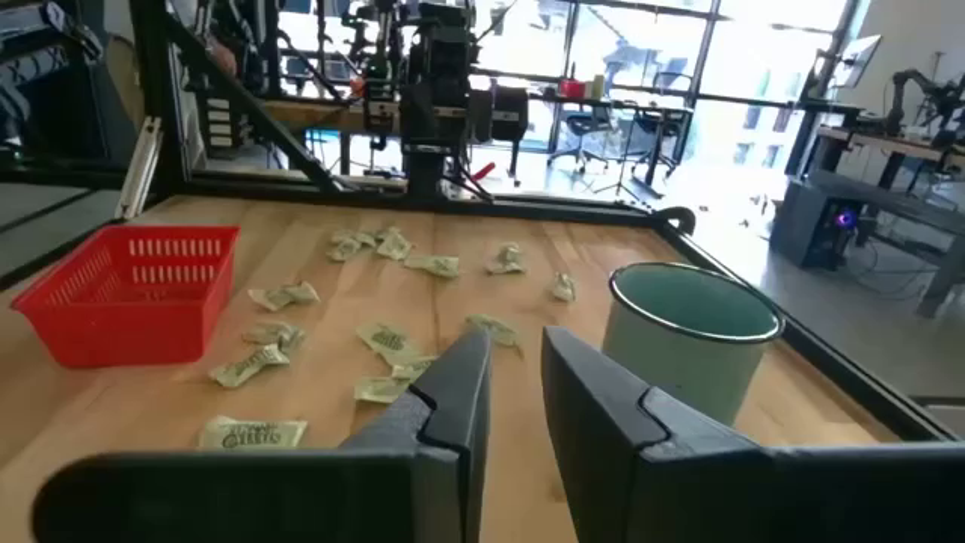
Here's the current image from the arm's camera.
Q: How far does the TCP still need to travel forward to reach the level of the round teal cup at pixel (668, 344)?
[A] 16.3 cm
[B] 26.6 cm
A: A
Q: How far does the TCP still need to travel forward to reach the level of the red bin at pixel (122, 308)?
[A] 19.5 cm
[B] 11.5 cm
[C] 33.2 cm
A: A
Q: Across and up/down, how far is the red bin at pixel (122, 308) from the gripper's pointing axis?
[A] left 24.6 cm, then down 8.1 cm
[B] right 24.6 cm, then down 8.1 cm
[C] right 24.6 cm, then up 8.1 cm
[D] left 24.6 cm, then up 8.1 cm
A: A
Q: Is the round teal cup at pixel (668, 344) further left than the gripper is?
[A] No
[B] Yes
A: A
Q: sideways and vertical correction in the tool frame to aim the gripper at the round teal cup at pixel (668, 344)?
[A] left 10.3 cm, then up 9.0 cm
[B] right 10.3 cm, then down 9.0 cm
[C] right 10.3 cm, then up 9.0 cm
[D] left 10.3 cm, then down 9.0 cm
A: B
